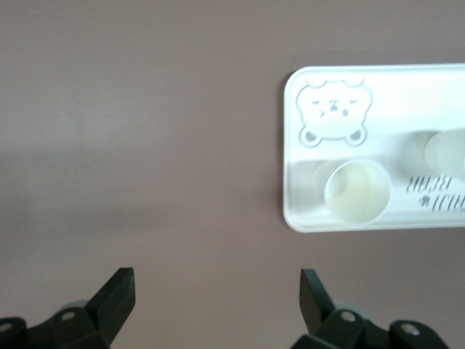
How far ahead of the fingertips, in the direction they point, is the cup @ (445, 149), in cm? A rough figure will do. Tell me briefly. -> Approx. 20 centimeters.
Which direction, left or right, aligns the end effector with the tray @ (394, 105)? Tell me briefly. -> Right!
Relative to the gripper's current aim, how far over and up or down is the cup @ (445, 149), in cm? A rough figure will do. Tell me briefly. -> 28 centimeters right and 8 centimeters up.
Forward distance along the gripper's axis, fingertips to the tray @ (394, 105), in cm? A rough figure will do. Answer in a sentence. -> The tray @ (394, 105) is 23 centimeters ahead.
